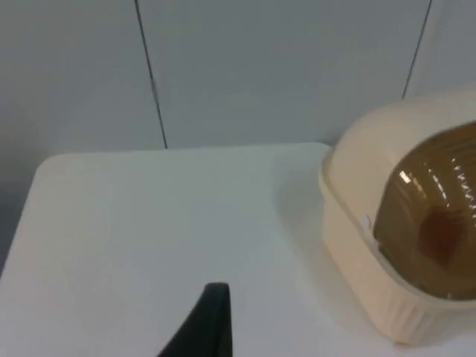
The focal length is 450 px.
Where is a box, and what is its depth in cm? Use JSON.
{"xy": [356, 261], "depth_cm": 54.4}
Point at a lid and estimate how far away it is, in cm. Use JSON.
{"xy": [439, 216], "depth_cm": 43.8}
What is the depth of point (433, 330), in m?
0.502
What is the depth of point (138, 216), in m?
0.689
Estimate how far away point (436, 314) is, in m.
0.462
